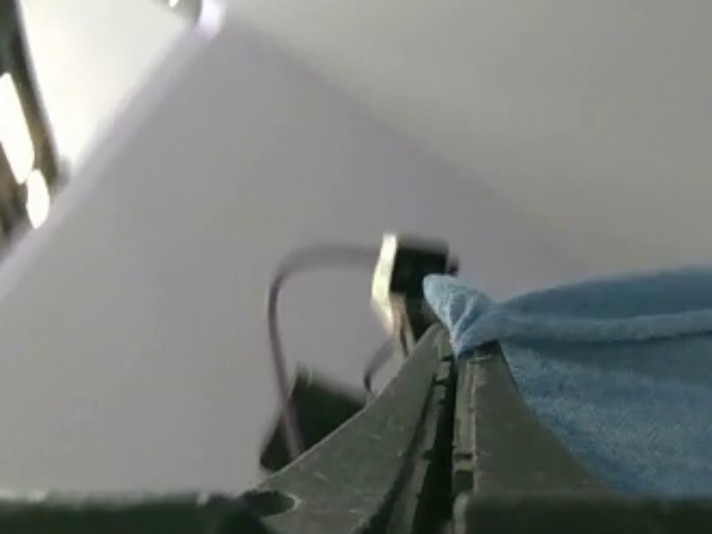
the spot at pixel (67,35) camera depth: 1.359 metres
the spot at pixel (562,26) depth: 0.738 metres
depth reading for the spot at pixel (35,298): 0.962 metres
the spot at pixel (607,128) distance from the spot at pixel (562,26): 0.138 metres
